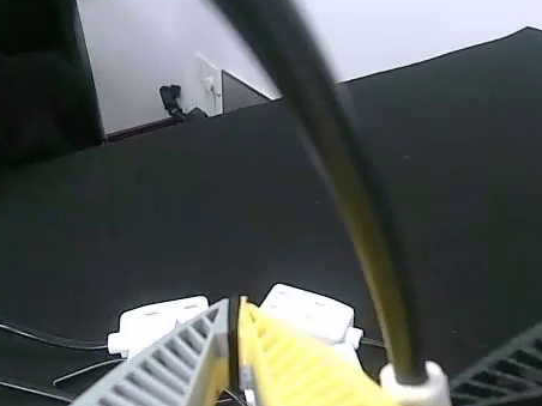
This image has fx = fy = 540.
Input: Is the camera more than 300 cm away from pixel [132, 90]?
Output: No
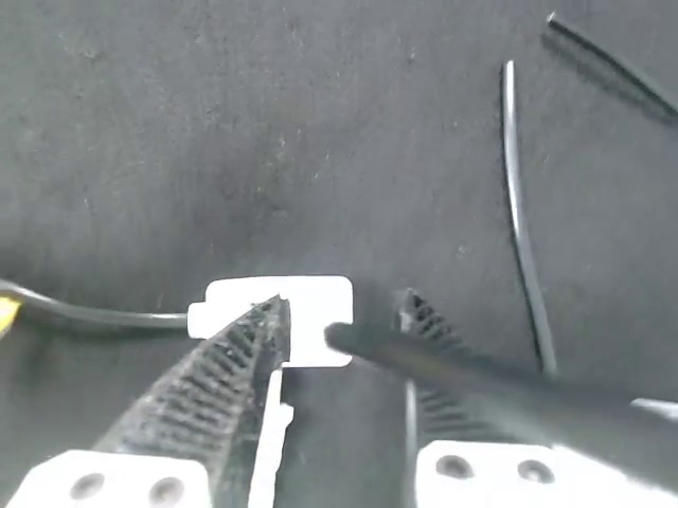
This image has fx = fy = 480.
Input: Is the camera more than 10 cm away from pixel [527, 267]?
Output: Yes
